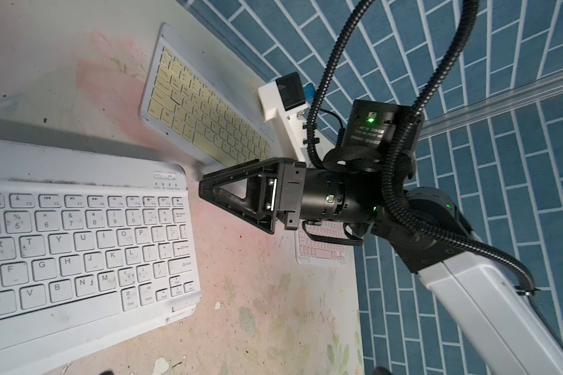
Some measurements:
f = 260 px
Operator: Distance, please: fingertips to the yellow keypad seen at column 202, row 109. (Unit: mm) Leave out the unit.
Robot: 344
